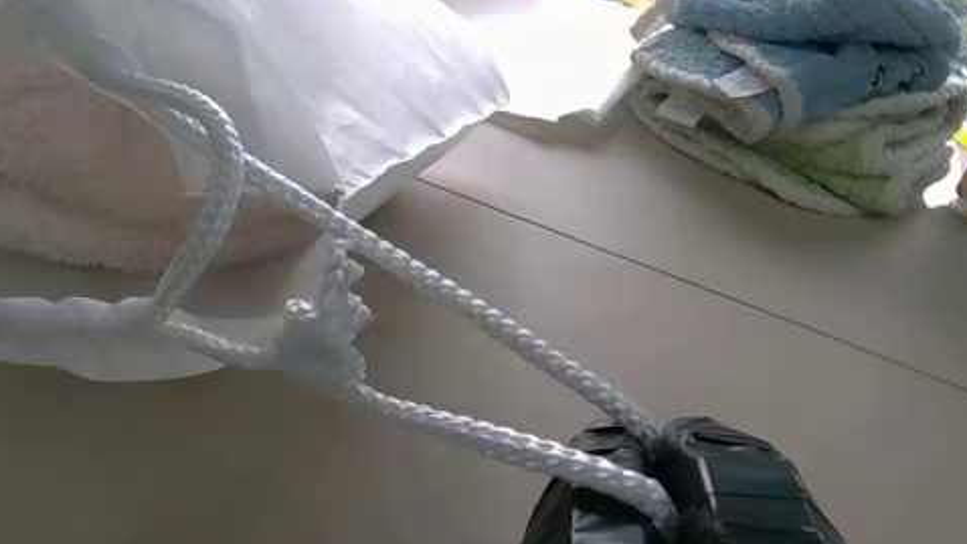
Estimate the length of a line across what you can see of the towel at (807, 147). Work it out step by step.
True size: about 13.2 cm
Edge pixels: (674, 146), (951, 150)
Apparent size = sqrt((951 - 674)^2 + (150 - 146)^2) = 277 px
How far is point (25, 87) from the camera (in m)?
0.153
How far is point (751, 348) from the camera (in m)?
0.250
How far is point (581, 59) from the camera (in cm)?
39.1
